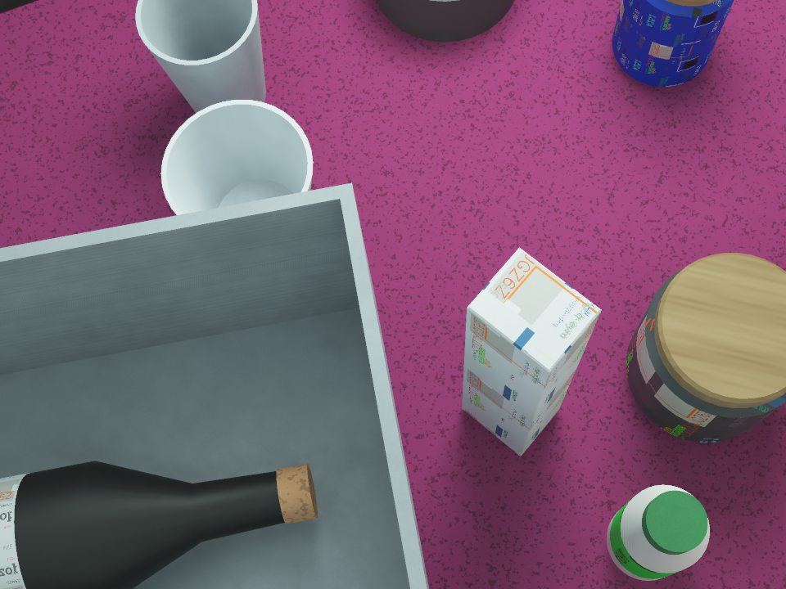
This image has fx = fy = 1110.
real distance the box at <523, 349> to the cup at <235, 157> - 28.8 cm
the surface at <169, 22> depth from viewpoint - 68.0 cm
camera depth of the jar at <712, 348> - 57.0 cm
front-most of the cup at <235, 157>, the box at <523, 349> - The box
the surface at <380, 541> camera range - 63.7 cm
